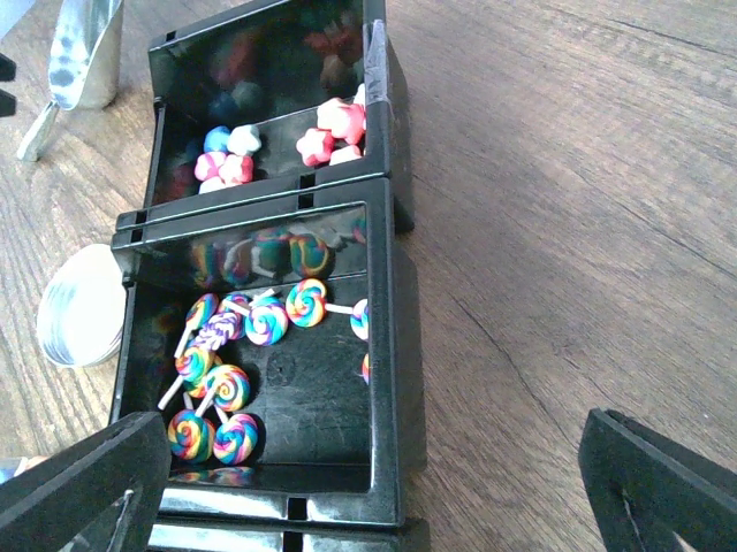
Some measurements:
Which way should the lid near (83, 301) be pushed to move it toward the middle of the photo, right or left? Right.
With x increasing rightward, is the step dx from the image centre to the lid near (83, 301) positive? No.
